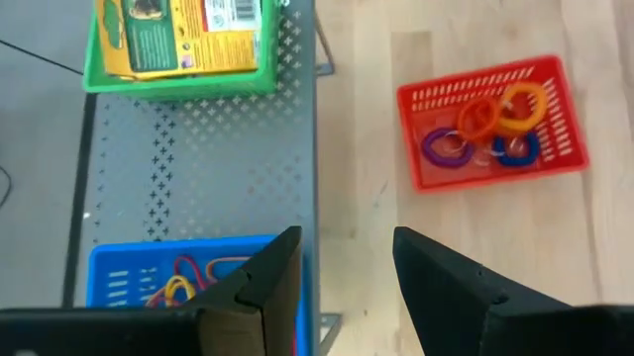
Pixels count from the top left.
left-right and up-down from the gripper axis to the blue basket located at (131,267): 6 in left / 3 in down
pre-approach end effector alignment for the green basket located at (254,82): 2 in left / 2 in up
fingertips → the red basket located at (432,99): 11 in
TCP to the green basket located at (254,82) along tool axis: 6 in
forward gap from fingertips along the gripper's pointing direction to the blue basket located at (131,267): 4 in
